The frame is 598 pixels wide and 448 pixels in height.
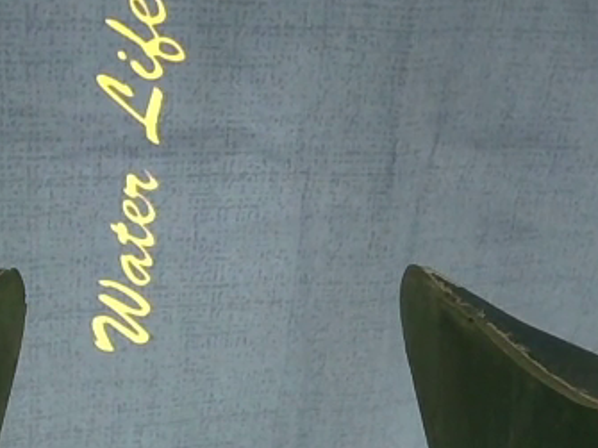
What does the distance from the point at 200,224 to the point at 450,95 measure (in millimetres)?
125

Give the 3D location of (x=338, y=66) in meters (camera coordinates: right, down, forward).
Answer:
(0.016, -0.066, 0.296)

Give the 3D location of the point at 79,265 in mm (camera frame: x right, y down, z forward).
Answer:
(-94, 18, 291)

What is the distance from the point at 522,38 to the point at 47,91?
206 mm

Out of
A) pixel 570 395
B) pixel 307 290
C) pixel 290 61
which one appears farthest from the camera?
pixel 307 290

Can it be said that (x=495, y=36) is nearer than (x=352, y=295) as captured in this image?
Yes

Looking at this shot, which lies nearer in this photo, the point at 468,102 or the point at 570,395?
the point at 570,395

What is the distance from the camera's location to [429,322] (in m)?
0.135

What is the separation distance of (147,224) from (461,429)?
200 millimetres

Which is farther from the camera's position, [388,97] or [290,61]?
[388,97]

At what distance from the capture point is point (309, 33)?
28.6 centimetres

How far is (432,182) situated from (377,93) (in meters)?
0.053

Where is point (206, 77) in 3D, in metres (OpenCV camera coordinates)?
(-0.038, -0.059, 0.279)

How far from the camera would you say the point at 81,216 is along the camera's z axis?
283mm

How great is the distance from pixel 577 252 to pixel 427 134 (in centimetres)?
11.3

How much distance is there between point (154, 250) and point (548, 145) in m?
0.192

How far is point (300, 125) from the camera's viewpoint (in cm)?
30.0

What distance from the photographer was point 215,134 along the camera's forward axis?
29.0 cm

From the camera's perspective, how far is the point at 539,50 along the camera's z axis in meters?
0.324

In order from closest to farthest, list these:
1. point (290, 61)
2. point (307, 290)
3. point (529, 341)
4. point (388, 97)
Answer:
1. point (529, 341)
2. point (290, 61)
3. point (388, 97)
4. point (307, 290)

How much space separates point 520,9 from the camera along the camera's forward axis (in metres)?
0.313

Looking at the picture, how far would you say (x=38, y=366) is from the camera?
30.2 centimetres

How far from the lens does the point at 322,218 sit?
320mm
